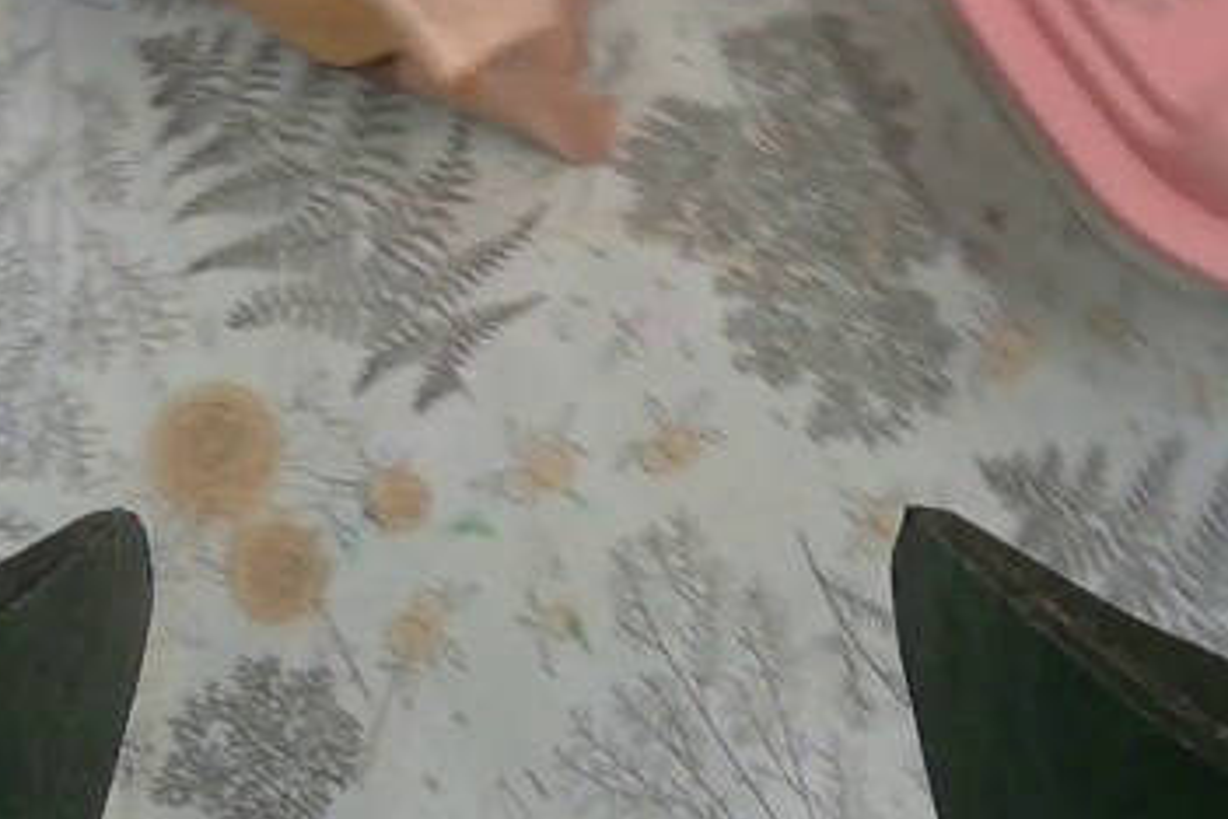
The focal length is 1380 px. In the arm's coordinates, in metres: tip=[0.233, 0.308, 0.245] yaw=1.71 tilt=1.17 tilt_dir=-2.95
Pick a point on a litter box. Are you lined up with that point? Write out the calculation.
Litter box: at (1226, 110)
Where the gripper would land if lowered vertically: (647, 685)
Offset right in the image ≈ 0.128 m
Offset up in the image ≈ 0.107 m
Image right, in the arm's axes = (cos(yaw), sin(yaw)) = (cos(1.71), sin(1.71)) = (-0.139, 0.990)
Image up, in the arm's axes = (-sin(yaw), cos(yaw)) = (-0.990, -0.139)
Move = offset right × image right + offset up × image up = 0.128 × (-0.139, 0.990) + 0.107 × (-0.990, -0.139) = (-0.124, 0.112) m
Goal = tip + move = (0.233, 0.308) + (-0.124, 0.112) = (0.109, 0.420) m
Distance to move = √((-0.124)² + 0.112²) = 0.167 m
Lined up (within 0.02 m)? 0.167 ≥ 0.02, so no
